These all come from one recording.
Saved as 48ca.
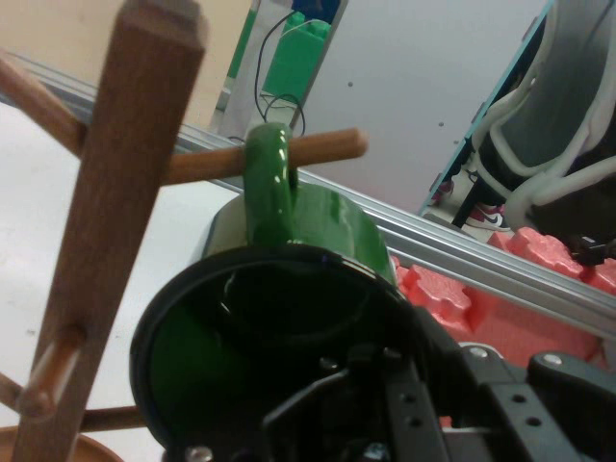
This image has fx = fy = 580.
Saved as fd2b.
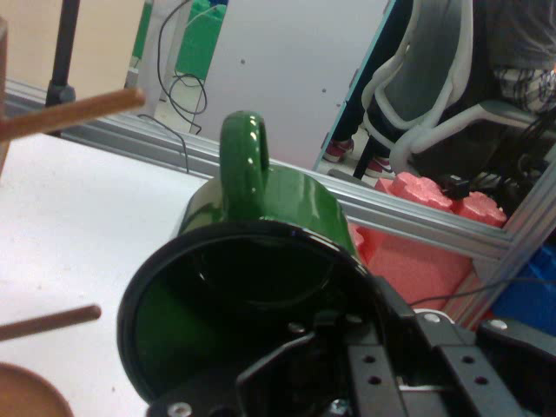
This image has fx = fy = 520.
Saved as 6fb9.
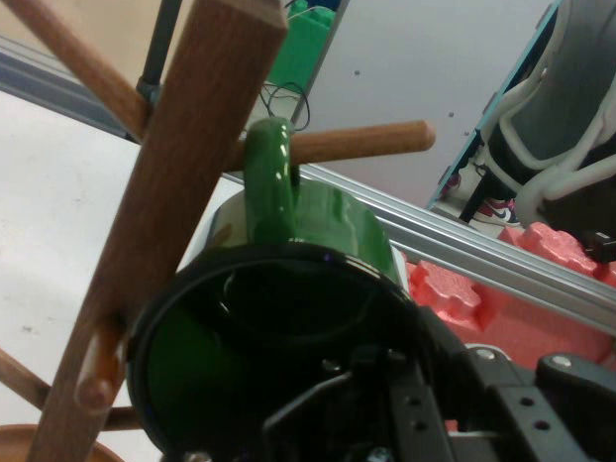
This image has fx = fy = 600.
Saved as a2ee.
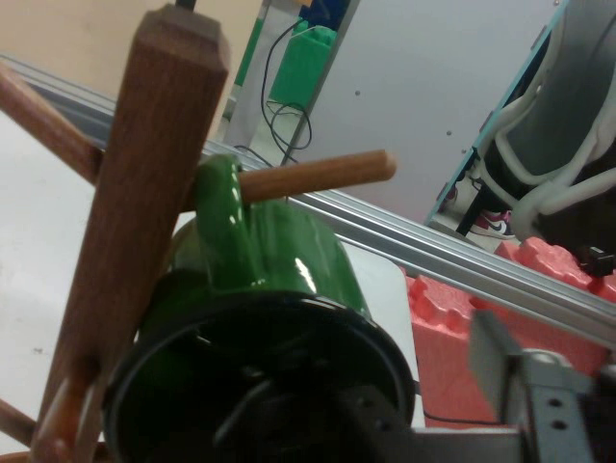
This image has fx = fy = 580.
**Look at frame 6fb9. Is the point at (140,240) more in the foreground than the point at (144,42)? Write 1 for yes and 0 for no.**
1

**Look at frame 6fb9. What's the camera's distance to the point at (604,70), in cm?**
130

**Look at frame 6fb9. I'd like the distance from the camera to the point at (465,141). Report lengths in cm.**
110

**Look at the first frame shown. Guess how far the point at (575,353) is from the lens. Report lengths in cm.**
117

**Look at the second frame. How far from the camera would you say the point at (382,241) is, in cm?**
118

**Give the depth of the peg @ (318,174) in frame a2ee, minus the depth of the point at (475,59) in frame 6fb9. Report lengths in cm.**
-86

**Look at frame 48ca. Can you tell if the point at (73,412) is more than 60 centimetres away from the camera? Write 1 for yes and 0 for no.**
0

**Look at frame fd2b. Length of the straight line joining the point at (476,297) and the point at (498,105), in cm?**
50

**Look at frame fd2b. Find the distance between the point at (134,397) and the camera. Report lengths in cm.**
45

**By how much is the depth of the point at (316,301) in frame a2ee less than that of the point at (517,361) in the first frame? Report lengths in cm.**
102

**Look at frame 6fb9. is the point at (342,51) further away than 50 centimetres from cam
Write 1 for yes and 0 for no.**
1

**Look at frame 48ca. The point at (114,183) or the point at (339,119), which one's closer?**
point at (114,183)

